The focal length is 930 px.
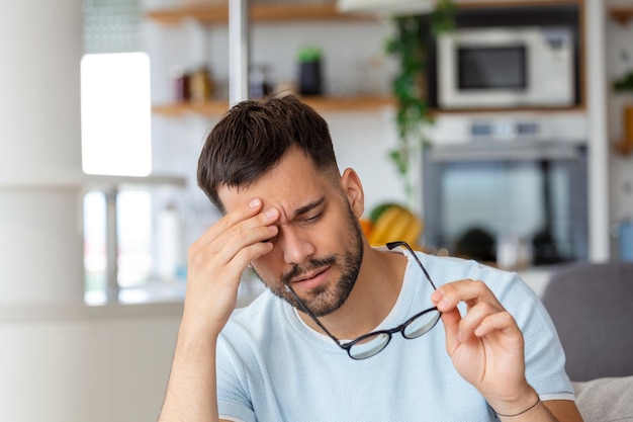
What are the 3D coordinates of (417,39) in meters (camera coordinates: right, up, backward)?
(0.50, 0.84, -4.59)

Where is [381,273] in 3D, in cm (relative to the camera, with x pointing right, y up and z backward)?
(11, -11, -158)

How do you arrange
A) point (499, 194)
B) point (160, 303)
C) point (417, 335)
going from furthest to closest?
point (499, 194), point (160, 303), point (417, 335)

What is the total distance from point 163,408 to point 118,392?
690 millimetres

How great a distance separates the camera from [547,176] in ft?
14.9

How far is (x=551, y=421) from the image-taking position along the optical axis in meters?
1.30

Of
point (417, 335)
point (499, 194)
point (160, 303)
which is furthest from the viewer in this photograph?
point (499, 194)

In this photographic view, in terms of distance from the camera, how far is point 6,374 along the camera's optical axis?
76.5 inches

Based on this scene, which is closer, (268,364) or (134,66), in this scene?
(268,364)

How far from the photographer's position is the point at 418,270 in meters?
1.59

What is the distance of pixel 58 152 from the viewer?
204 centimetres

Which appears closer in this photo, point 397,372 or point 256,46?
point 397,372

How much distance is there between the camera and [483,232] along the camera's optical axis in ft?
14.9

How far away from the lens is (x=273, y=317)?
1.62 meters

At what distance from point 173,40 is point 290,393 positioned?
12.7 feet

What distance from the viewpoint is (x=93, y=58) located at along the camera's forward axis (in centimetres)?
516

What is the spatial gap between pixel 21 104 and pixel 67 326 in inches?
19.1

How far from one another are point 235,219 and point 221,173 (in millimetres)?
101

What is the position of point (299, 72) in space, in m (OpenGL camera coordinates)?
(-0.09, 0.72, -4.87)

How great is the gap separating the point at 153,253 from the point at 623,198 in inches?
97.3

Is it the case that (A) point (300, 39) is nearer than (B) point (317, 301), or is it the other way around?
(B) point (317, 301)

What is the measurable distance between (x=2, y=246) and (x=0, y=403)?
1.07 feet

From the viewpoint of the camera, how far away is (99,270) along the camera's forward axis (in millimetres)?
5477
